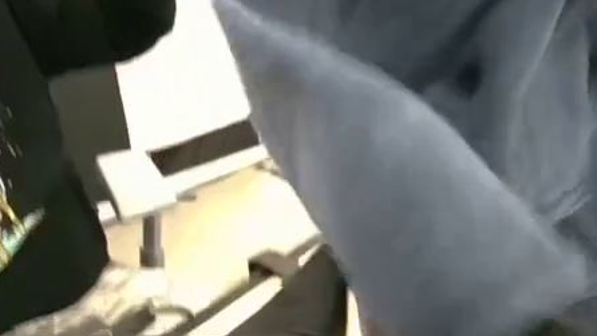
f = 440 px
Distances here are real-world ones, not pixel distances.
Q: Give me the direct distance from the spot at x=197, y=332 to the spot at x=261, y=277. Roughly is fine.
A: 3 in
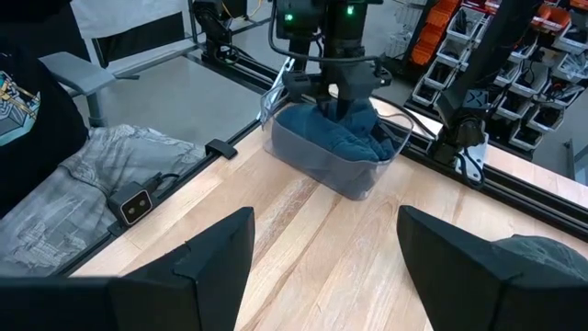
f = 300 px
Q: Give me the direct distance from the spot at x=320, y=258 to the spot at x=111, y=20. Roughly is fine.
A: 97 in
